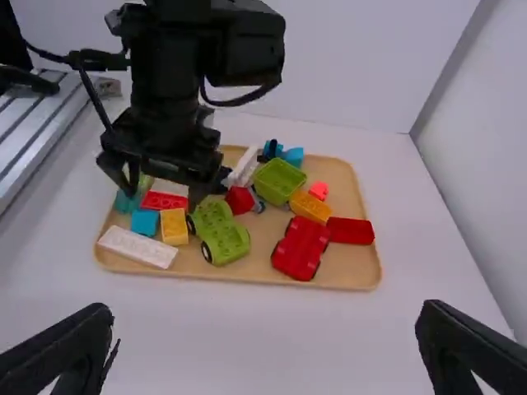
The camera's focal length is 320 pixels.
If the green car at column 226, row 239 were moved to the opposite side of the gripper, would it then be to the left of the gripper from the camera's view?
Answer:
No.
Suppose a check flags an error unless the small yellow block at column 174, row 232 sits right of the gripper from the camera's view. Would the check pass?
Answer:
No.
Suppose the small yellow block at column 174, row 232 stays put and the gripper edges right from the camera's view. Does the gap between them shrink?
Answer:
No.
